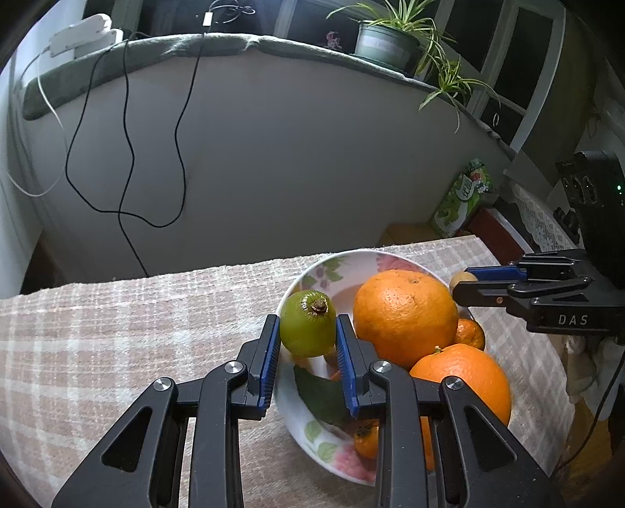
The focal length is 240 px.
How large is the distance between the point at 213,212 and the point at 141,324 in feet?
1.202

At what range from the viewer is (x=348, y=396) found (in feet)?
0.245

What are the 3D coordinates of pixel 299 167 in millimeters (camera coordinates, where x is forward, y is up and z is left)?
(467, 189, 17)

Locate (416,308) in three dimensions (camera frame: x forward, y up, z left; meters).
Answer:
(0.124, -0.028, -0.062)

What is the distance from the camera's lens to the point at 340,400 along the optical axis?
0.339ft

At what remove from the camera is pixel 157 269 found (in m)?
0.502

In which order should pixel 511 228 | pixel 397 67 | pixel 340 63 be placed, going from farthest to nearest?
pixel 511 228
pixel 397 67
pixel 340 63

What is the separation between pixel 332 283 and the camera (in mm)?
176

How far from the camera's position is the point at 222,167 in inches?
15.77

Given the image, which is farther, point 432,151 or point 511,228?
point 511,228

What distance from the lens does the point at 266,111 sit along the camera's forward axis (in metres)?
0.350

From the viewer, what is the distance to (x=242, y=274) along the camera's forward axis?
7.65 inches

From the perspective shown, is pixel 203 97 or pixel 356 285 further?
pixel 203 97

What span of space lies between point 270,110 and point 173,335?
1.221ft

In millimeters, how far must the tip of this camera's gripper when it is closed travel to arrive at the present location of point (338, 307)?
49

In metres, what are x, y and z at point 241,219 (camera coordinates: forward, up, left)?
(0.514, 0.087, 0.148)

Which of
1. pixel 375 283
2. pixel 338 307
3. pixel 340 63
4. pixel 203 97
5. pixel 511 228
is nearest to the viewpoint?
pixel 375 283

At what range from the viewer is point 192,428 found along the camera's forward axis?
10.7 cm

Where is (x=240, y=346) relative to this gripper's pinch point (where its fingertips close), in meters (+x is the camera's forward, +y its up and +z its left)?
(0.023, -0.025, 0.046)

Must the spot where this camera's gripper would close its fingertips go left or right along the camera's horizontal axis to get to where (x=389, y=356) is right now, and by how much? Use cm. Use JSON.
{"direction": "right", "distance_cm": 4.8}

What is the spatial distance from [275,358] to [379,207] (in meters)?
0.635

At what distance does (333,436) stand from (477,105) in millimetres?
2233

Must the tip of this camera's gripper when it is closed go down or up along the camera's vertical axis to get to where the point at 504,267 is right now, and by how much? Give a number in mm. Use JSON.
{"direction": "up", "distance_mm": 28}

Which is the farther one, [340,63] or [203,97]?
[340,63]

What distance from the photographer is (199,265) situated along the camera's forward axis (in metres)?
0.557

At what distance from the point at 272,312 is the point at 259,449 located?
3.99 inches

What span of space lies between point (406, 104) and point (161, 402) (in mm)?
596
